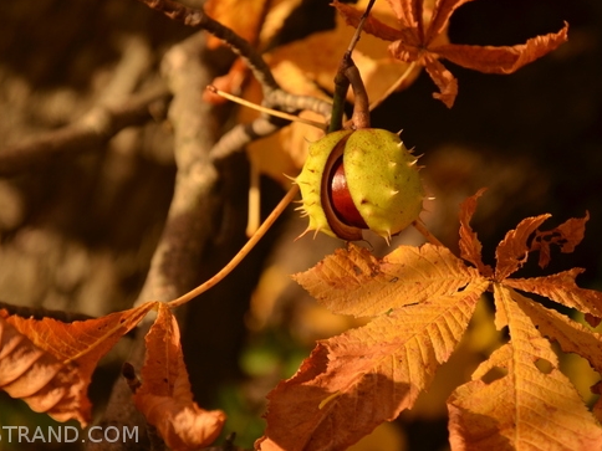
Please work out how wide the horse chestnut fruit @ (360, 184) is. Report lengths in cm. 5.1 centimetres
